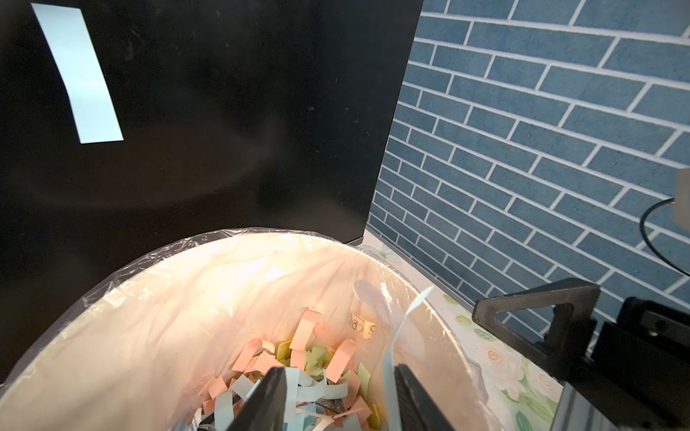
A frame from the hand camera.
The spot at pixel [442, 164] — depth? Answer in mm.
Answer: I'd say 589 millimeters.
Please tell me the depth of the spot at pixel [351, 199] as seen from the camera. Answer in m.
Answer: The spot at pixel [351, 199] sits about 0.377 meters away.
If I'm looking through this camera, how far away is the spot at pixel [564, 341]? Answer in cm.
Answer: I'd estimate 15.6 centimeters.
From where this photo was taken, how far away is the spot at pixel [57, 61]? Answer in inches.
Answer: I'd say 5.6 inches.
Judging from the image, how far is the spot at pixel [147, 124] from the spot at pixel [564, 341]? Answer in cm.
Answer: Around 31.9 centimeters.
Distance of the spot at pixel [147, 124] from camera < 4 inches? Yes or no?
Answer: no
